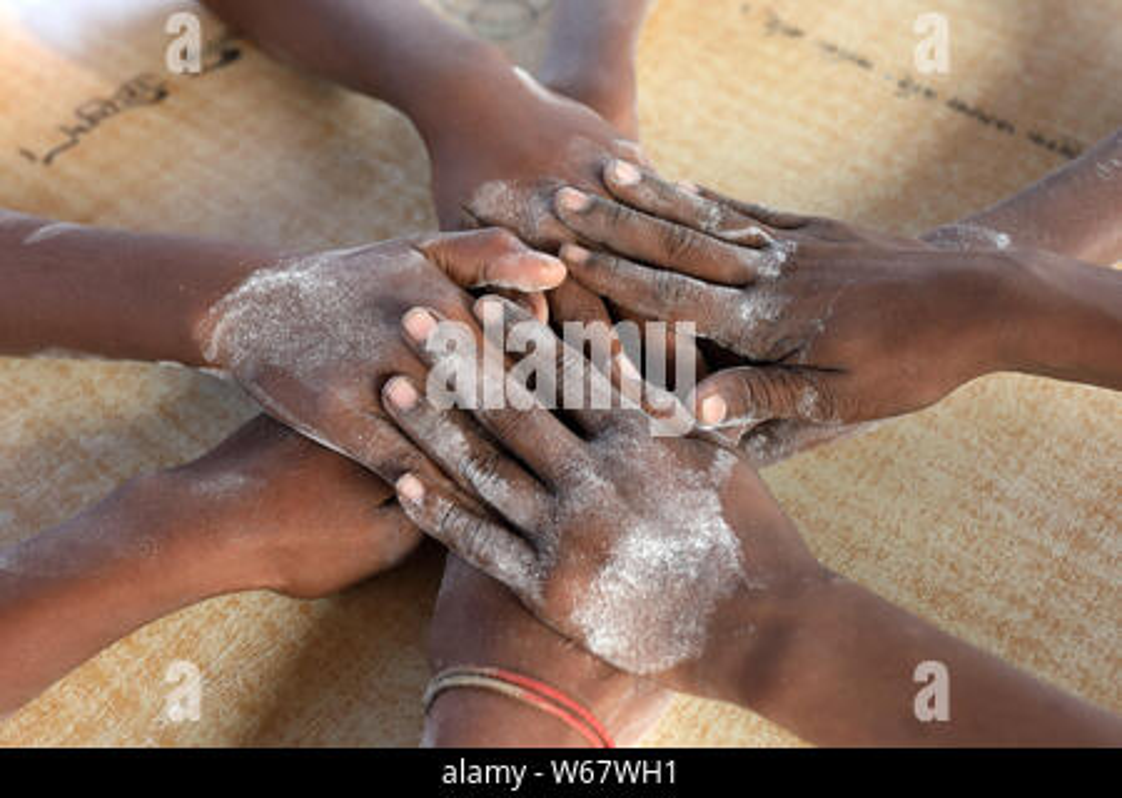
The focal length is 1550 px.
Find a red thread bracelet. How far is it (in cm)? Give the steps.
Pixel: (522, 694)
Edges: (437, 674), (609, 734)
Span in pixels = √((609 − 437)² + (734 − 674)²) = 182 px
True span ≈ 6.3 cm
Distance = focal length × true span ÷ span in pixels = 1550 × 6.3 ÷ 182 = 53.7 cm
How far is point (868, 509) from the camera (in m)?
0.626
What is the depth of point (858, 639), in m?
0.528
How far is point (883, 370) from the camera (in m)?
0.574
